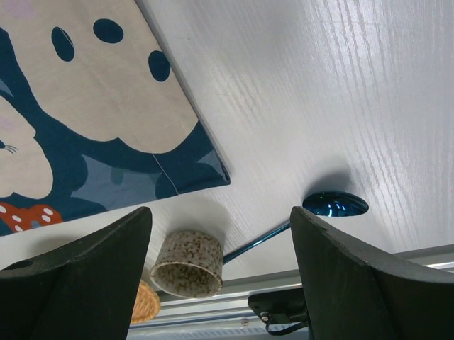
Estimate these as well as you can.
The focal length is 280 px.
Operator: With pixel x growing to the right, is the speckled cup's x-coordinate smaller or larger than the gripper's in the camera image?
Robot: smaller
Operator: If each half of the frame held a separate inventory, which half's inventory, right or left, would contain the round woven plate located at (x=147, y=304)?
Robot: left
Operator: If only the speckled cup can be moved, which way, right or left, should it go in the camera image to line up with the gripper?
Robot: right
